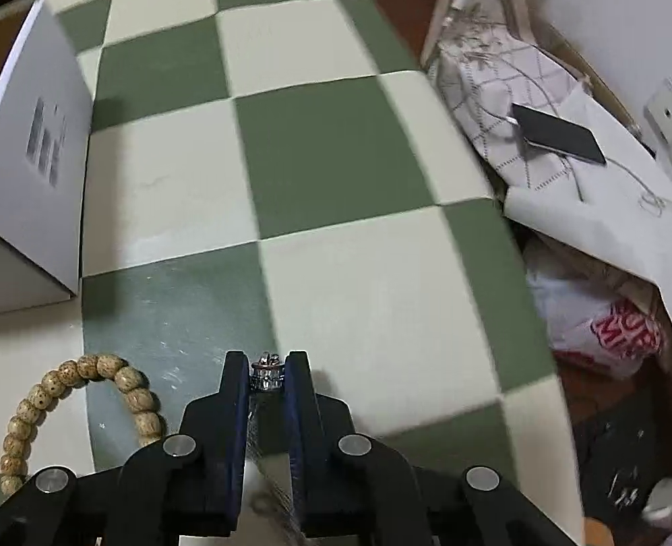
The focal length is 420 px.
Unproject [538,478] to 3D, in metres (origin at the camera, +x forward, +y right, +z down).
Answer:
(0.129, 0.079, 0.076)

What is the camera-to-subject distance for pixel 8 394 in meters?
0.12

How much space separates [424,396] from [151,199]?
0.13 m

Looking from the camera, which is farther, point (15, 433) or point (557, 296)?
point (557, 296)

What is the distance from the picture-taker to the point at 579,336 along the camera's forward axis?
0.49 m

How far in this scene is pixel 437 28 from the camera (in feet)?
1.79

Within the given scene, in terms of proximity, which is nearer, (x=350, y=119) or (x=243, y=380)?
(x=243, y=380)

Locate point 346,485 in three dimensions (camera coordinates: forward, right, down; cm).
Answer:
(7.0, 0.3, 3.9)

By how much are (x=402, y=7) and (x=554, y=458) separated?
1.08 metres

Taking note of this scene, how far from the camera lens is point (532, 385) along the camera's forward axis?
0.14 meters

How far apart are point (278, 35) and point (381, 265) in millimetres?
144

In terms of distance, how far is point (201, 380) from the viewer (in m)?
0.14

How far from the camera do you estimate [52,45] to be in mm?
128

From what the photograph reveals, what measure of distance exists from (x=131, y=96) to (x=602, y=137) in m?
0.62

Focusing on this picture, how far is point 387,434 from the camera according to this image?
0.13 m

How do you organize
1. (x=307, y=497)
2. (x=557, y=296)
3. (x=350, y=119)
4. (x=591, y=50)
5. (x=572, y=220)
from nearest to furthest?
(x=307, y=497) → (x=350, y=119) → (x=572, y=220) → (x=557, y=296) → (x=591, y=50)

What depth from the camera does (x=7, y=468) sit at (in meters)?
0.11

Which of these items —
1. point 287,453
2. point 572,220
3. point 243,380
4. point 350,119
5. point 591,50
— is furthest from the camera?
point 591,50

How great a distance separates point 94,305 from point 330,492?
12.2 centimetres

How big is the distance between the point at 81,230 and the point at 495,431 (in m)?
0.18

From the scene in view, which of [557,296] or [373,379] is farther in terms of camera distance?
[557,296]

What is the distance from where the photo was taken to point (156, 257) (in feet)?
0.50

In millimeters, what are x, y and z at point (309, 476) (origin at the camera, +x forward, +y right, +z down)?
(70, -4, 37)
